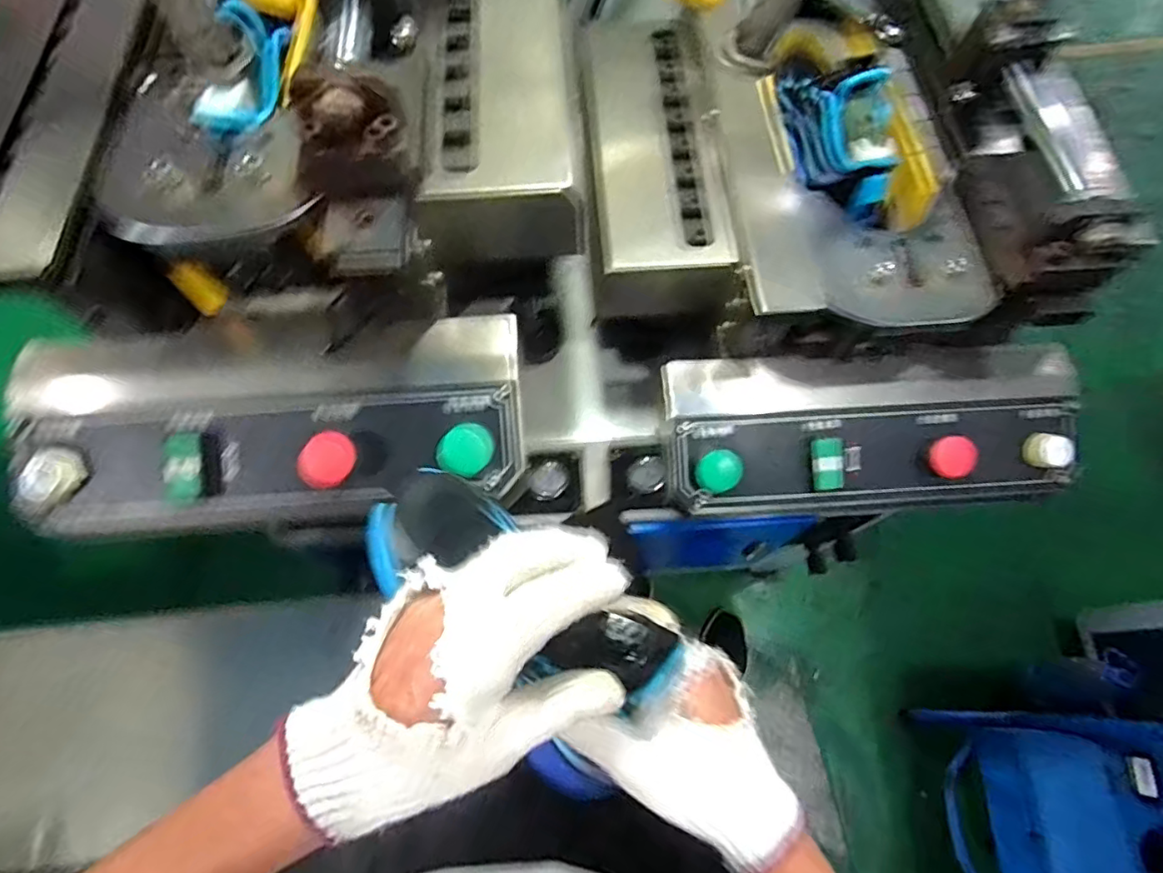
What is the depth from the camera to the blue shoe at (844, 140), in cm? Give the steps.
Edges: (865, 55), (865, 224)
Real span across the line of sight ≈ 18.1 cm
Span in the image = 224 - 55 = 169 px
Focal length ≈ 570 px
Distance from the camera = focal length × real span / span in the image = 570 × 18.1 / 169 = 61.0 cm
